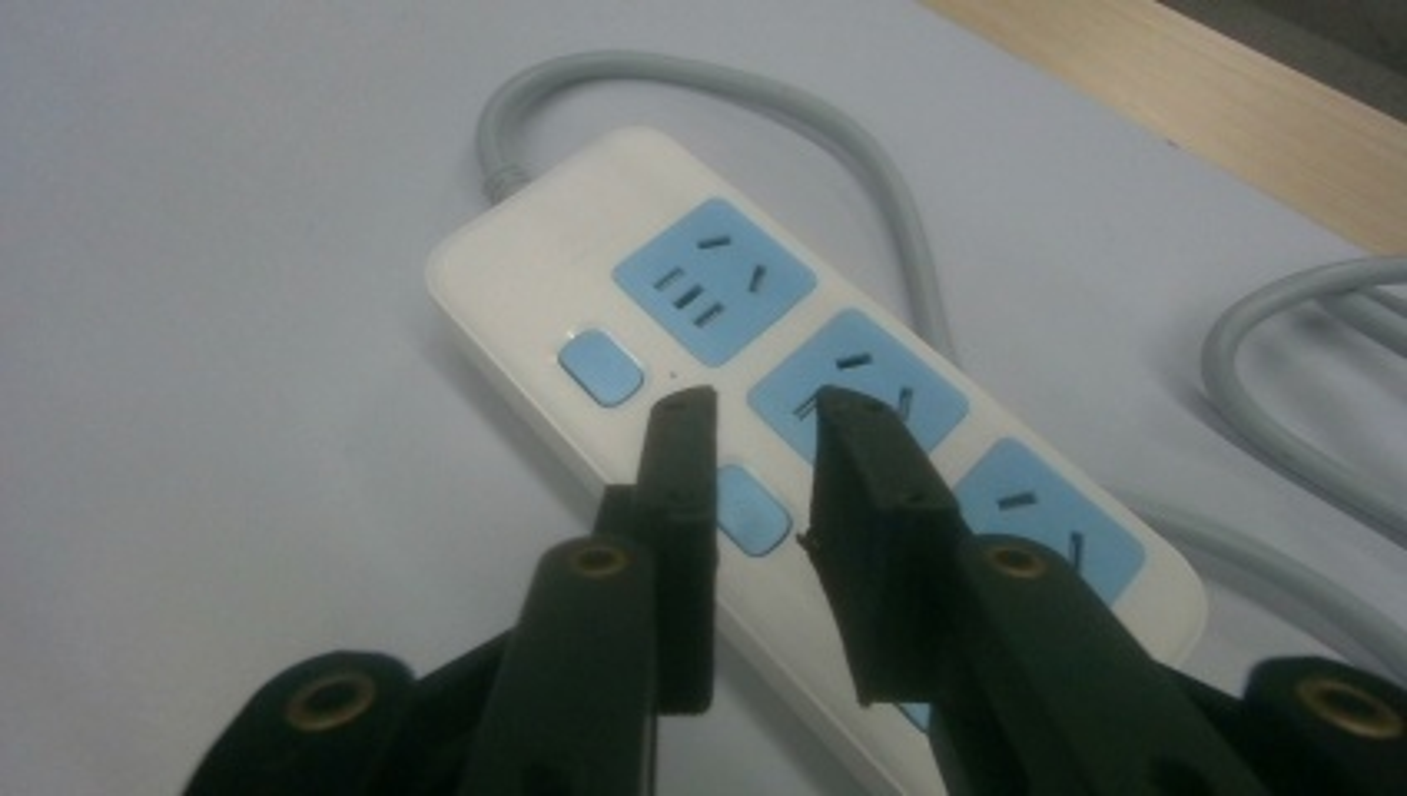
What would you say the width of the pale blue switch button at (x=592, y=356) is, in metres?
0.011 meters
